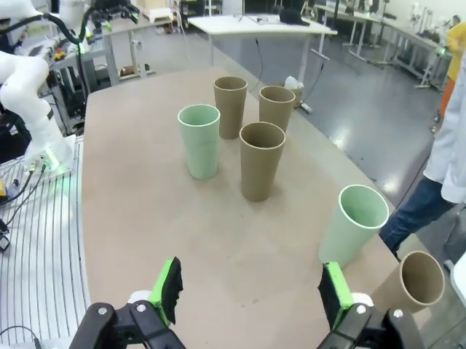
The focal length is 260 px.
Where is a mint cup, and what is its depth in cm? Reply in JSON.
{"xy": [202, 136], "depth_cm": 51.7}
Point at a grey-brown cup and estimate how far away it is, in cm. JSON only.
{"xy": [263, 138], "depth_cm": 53.1}
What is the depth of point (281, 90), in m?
0.622
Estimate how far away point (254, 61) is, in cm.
351.4
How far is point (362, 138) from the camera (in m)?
2.253
